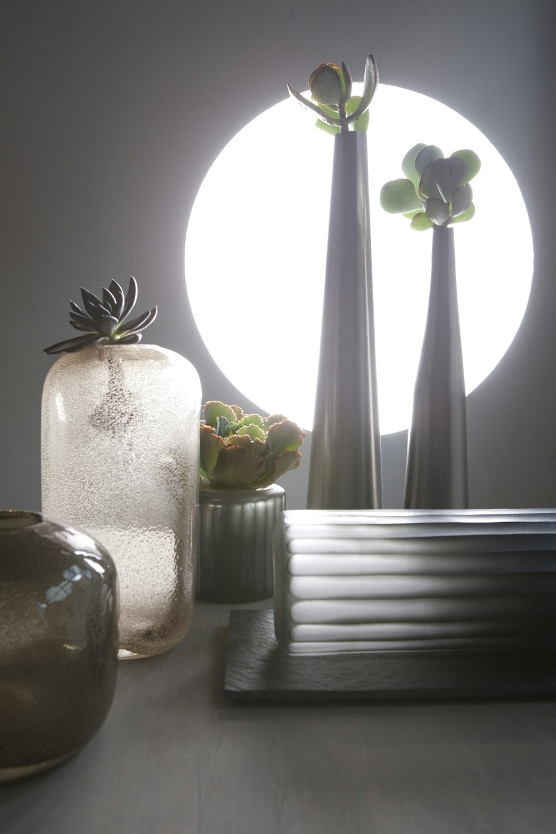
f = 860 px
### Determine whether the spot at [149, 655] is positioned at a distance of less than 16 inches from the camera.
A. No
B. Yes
A.

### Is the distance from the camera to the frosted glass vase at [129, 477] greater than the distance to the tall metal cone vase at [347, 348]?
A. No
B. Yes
A.

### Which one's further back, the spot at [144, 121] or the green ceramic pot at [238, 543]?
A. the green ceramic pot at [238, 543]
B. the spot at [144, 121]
B.

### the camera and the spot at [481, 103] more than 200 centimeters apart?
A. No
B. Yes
A.

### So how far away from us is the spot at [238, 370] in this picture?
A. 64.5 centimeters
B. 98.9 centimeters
B.

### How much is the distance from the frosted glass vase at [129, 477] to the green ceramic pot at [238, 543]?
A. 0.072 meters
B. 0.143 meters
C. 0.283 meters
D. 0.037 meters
B.

